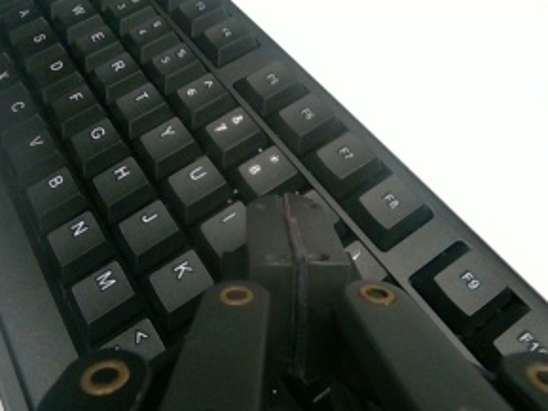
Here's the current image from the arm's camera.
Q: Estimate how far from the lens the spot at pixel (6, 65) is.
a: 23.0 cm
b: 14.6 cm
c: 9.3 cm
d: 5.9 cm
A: b: 14.6 cm
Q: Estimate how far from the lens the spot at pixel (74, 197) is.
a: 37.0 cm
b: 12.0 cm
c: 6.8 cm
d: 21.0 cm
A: b: 12.0 cm
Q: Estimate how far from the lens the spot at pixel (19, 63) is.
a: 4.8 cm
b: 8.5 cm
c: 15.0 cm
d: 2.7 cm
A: c: 15.0 cm
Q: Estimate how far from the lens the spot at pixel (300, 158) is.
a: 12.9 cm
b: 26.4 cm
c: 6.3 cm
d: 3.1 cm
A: a: 12.9 cm
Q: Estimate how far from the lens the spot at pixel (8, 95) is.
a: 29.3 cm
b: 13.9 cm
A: b: 13.9 cm
